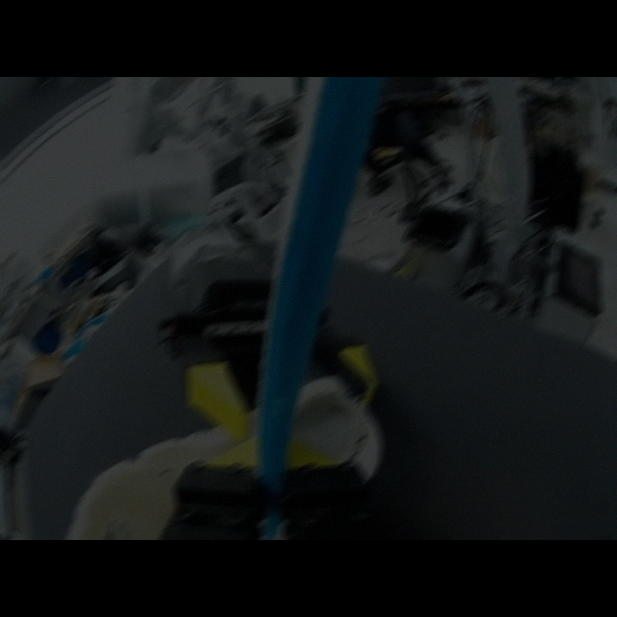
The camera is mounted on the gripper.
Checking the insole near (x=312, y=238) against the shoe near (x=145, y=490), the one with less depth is the insole.
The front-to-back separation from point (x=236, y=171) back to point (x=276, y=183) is 761 millimeters.
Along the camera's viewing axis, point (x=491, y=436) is 155 millimeters out.
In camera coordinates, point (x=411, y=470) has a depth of 163 millimeters.
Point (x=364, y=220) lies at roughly 1833 millimeters from the camera.
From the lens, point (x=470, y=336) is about 216 millimeters away.
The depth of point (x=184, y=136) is 1100 millimeters.
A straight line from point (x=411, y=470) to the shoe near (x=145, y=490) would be 167 millimeters long.
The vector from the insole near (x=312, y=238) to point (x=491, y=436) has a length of 198 millimeters.
